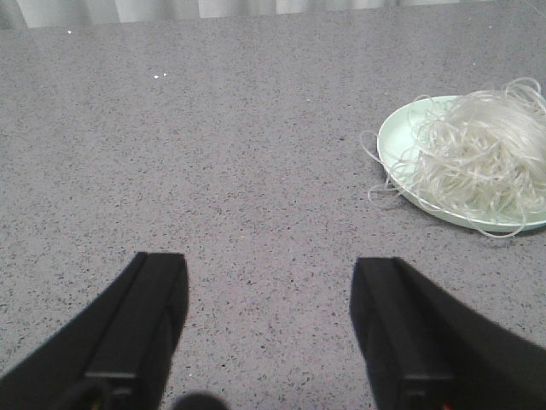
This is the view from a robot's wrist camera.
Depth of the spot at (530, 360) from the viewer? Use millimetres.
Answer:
68 millimetres
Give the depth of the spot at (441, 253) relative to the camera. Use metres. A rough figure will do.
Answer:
0.34 metres
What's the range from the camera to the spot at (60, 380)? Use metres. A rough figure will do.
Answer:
0.07 metres
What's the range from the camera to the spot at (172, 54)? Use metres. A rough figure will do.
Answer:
0.61 metres
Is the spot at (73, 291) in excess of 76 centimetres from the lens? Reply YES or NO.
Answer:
NO
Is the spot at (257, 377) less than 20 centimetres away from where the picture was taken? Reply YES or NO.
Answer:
NO
